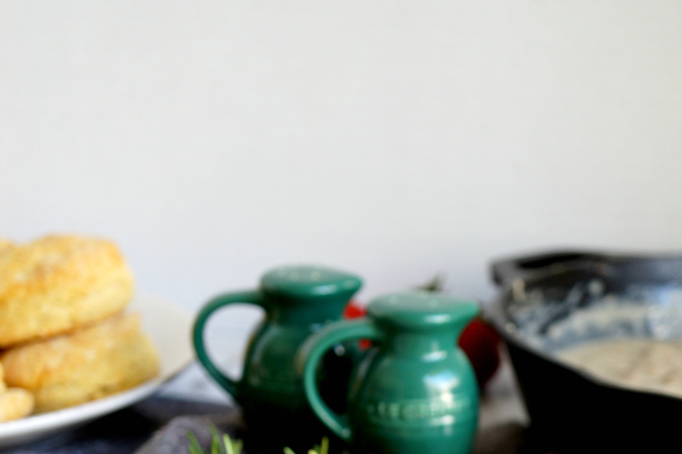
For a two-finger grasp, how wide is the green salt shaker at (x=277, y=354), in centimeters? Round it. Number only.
7
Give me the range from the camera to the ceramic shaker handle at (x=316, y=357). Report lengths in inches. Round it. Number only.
25
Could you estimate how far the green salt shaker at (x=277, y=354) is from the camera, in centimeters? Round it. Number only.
68
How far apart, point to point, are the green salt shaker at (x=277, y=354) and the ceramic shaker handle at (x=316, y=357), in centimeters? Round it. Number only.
6
